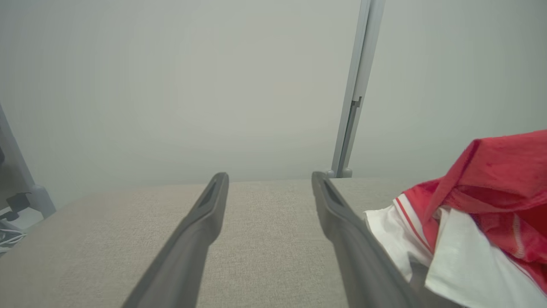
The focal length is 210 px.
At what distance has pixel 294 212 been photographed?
339 millimetres

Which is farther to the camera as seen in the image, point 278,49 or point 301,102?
point 301,102

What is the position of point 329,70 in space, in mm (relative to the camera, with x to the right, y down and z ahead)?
(168, -280, 624)

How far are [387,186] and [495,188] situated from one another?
0.260m

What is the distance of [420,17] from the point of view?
1.955ft

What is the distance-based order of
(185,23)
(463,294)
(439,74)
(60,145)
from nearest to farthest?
(463,294), (185,23), (60,145), (439,74)

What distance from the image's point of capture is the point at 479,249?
0.630 ft

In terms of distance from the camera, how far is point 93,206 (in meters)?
0.355

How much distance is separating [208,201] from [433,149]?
0.986 metres

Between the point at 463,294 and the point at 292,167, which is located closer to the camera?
the point at 463,294

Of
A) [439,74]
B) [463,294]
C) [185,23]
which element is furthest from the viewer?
[439,74]

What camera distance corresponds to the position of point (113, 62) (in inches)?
20.38

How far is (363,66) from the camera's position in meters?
0.642

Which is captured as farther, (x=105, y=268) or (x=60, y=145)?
(x=60, y=145)

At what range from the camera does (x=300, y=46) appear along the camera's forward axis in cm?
58.2

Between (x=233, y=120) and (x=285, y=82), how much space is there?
19.0 cm

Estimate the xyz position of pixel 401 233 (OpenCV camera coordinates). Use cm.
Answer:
(16.1, 8.8, 26.1)

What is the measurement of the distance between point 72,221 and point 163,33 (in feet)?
1.522

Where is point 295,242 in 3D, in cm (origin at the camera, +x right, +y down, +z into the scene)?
(3.0, 10.4, 27.8)

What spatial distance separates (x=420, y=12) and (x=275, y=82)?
0.474 metres

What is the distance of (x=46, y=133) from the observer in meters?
0.555

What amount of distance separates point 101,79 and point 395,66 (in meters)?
0.848

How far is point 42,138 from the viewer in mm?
559
